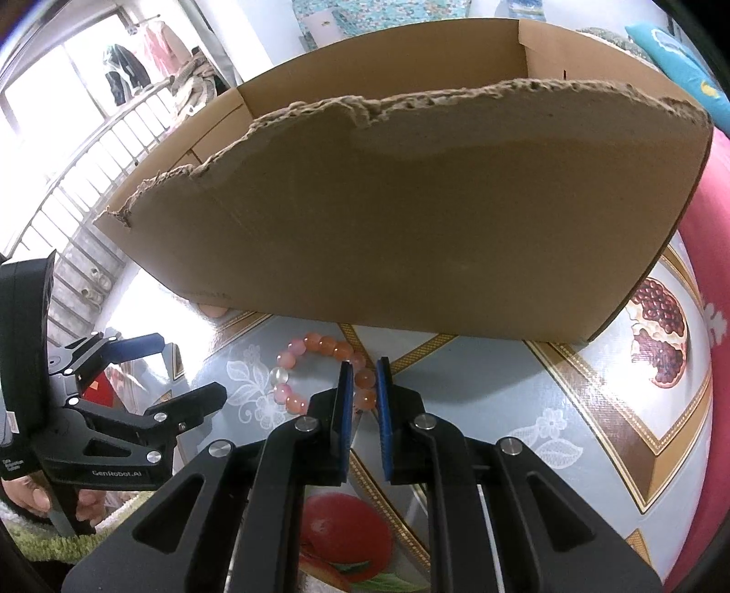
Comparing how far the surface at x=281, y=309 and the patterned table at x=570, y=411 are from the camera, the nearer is the patterned table at x=570, y=411.
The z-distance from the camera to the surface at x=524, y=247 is 64 mm.
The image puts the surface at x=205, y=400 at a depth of 120 mm.
